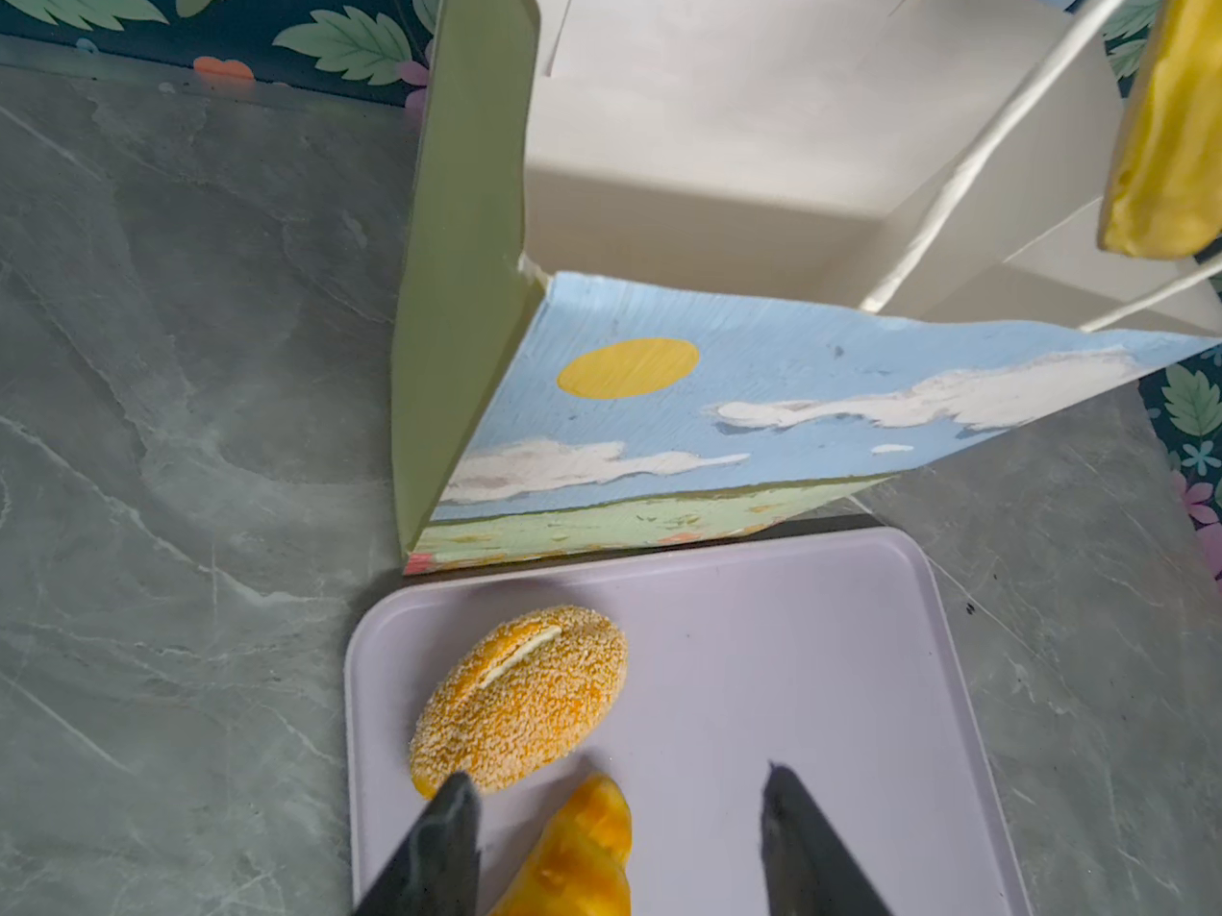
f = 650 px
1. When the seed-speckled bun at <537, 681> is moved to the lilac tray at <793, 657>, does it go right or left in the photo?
right
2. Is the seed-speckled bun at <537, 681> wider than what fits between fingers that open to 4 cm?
Yes.
